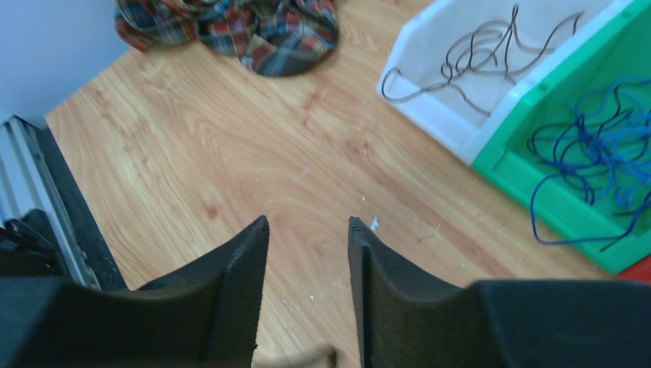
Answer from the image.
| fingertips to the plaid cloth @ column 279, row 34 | 13.4 in |
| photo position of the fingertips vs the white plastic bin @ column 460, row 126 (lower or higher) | lower |
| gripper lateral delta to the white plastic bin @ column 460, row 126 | 4.8 in right |
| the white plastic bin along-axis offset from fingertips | 5.3 in |
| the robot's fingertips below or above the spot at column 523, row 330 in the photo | above |
